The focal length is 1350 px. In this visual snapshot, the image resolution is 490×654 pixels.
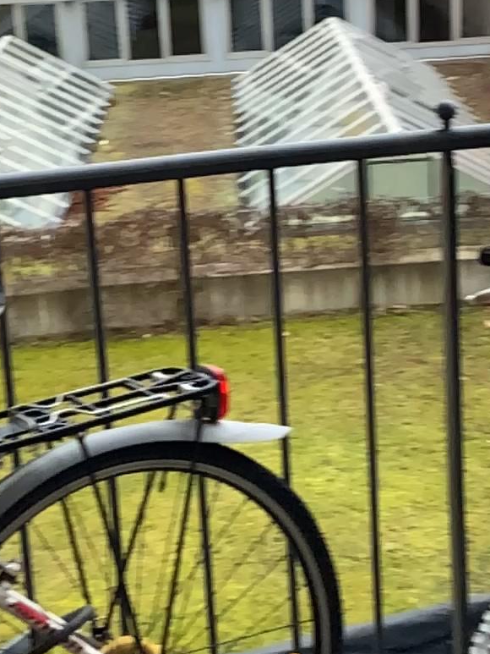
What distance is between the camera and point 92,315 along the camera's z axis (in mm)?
1835

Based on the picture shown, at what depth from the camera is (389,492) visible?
2042 millimetres

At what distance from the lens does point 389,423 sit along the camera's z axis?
202cm

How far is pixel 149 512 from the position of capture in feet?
6.32

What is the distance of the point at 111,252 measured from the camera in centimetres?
184
